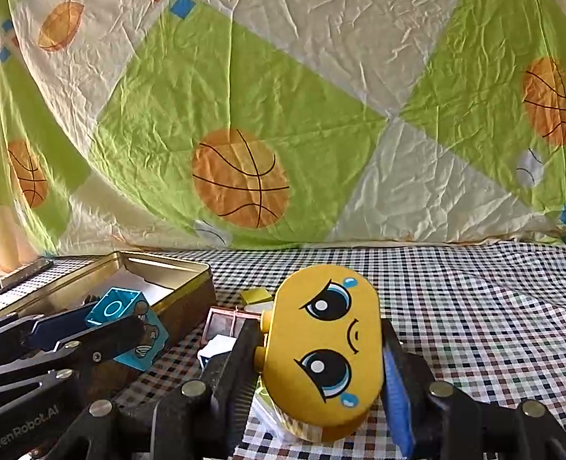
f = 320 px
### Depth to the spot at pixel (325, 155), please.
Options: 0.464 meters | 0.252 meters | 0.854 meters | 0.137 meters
0.464 meters

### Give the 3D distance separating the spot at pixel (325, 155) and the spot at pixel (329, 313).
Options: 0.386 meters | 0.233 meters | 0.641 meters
0.386 meters

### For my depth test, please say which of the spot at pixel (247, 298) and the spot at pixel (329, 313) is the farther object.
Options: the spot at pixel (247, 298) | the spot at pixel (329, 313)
the spot at pixel (247, 298)

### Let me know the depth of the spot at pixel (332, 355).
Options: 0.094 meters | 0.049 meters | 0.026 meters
0.094 meters

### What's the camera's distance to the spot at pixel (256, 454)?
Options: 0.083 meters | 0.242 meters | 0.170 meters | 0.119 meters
0.170 meters

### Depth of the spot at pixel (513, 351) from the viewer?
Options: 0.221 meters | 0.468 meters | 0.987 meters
0.221 meters

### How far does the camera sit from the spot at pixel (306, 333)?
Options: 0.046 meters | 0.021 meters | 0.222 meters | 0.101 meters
0.101 meters

